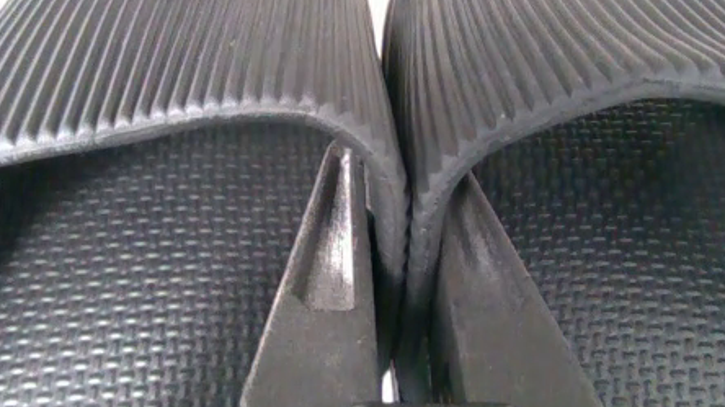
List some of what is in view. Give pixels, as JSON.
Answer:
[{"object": "black slippers", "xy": [160, 128]}]

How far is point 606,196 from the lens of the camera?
5.75 inches

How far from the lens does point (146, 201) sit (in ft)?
0.427

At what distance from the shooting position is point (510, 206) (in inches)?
5.53

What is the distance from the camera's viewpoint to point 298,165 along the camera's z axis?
14.1 centimetres

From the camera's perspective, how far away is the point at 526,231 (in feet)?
0.452

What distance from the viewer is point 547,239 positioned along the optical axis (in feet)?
0.447

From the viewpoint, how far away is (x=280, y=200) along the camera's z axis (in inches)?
5.40
